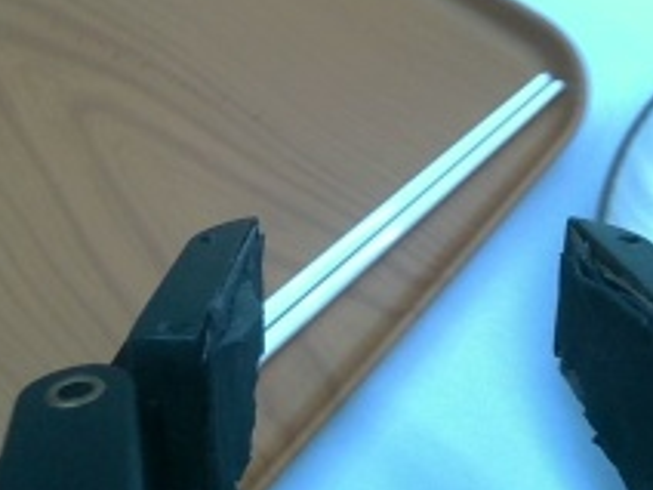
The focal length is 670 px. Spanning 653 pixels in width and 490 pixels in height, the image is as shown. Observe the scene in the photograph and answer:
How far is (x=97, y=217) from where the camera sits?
0.217 metres

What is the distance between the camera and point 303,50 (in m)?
0.234

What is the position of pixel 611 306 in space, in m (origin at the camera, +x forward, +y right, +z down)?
(0.084, 0.037, 0.008)

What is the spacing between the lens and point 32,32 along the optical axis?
0.821 feet

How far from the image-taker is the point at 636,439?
0.079 m

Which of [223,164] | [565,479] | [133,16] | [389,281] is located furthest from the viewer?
[133,16]

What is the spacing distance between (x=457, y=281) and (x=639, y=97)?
90 mm

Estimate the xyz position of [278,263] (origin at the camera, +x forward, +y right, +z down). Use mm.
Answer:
(204, -14, 6)

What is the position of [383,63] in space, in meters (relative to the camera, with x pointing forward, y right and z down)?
(0.228, 0.020, -0.062)

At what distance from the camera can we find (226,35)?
0.240m

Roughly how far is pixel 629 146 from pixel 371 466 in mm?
111

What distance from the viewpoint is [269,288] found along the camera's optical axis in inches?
7.92

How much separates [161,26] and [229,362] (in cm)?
19.7

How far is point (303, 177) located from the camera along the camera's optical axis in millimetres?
214

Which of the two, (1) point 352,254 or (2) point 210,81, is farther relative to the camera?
(2) point 210,81

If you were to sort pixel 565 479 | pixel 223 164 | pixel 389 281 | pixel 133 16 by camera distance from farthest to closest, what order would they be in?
pixel 133 16 → pixel 223 164 → pixel 389 281 → pixel 565 479

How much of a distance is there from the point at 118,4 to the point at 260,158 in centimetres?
9.0

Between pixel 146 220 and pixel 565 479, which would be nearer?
pixel 565 479

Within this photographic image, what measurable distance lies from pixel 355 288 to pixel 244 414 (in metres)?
0.115

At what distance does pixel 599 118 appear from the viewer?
0.704 feet

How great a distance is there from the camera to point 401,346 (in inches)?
7.64

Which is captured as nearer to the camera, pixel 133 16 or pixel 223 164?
pixel 223 164
